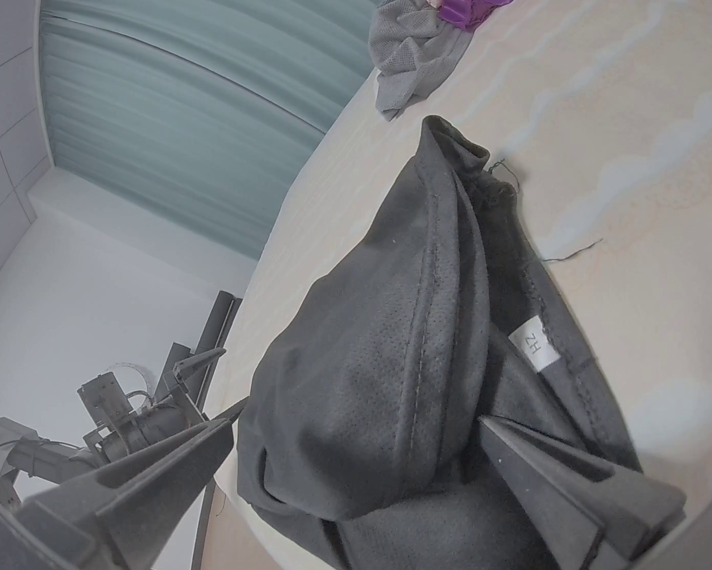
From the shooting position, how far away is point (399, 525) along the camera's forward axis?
8.0cm

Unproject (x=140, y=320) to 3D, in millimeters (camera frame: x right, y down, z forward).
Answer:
(-2023, 318, 2045)

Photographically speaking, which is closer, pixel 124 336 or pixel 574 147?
pixel 574 147

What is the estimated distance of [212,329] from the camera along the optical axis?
2.270 metres

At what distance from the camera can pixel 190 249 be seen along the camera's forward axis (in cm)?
235.8

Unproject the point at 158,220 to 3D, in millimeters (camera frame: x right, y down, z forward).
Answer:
(-1987, -662, 2245)

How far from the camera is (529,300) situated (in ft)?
0.301

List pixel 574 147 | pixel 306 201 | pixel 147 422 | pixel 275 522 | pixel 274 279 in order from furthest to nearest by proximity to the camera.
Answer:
pixel 306 201
pixel 274 279
pixel 147 422
pixel 275 522
pixel 574 147

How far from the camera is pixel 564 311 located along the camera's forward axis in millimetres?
78

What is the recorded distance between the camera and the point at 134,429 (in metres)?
0.234

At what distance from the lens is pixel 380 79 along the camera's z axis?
32.8 cm

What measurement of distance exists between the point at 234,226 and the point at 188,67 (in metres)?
1.422

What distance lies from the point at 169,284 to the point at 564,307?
115.00 inches

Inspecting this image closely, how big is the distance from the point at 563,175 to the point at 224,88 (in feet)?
6.147

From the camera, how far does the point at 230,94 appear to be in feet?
4.335

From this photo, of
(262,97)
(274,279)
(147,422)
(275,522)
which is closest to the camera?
(275,522)

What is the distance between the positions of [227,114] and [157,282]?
1.746 metres

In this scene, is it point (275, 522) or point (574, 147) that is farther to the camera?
point (275, 522)

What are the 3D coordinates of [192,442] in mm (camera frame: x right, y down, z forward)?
(-50, 49, 66)

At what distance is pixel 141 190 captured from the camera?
6.534 feet

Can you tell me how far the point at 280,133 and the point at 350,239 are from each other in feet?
5.407

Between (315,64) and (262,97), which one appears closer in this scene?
(315,64)

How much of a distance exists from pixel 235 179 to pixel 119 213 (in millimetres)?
1391
